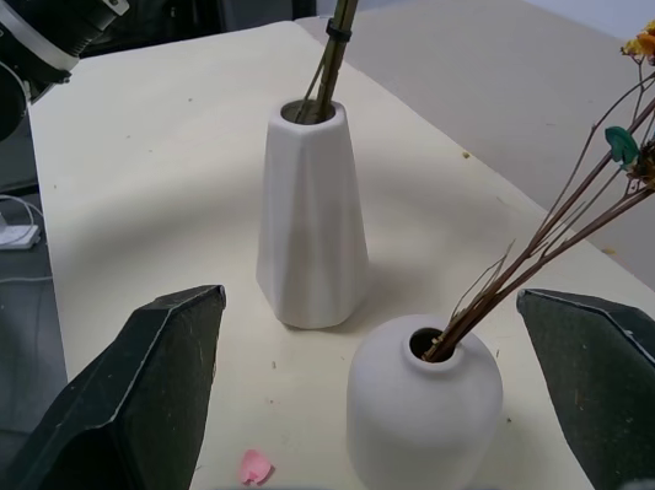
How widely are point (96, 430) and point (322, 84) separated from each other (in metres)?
0.22

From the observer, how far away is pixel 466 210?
0.43 metres

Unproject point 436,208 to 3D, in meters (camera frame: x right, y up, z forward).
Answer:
(0.098, 0.033, 0.436)

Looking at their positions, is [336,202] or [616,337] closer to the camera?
[616,337]

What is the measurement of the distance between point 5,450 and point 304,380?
281 millimetres

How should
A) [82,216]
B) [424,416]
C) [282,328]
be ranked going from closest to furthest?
[424,416]
[282,328]
[82,216]

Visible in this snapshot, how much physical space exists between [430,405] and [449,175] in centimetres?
31.5

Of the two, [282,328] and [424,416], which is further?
[282,328]

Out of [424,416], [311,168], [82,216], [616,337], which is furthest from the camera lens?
[82,216]

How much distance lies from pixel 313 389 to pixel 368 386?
94 mm

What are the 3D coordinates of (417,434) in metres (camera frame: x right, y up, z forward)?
(0.038, -0.080, 0.204)

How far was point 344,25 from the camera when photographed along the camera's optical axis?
23.5 centimetres

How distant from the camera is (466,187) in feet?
1.52

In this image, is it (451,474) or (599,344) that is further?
(451,474)

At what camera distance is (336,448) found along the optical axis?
272 mm

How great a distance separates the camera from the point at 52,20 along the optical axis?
0.921 feet

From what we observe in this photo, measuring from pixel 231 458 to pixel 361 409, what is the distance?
0.10m

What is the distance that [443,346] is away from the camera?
0.21 metres

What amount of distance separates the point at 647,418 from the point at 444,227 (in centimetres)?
35.6

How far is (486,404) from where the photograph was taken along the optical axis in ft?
0.69

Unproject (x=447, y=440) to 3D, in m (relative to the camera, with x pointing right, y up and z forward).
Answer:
(0.051, -0.083, 0.204)

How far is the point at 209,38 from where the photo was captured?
0.74m

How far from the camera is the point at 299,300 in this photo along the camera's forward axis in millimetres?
312
